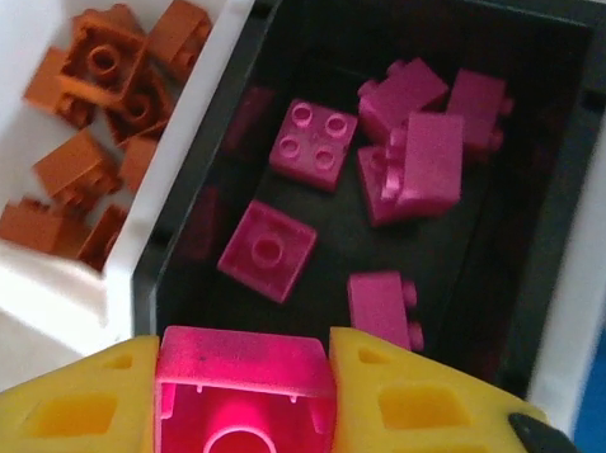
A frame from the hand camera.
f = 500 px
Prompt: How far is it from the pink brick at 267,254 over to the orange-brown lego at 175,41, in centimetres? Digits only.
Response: 10.9

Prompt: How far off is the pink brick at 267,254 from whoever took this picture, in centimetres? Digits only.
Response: 21.3

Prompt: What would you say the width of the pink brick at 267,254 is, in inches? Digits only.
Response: 1.3

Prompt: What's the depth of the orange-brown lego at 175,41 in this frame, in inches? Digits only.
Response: 9.4

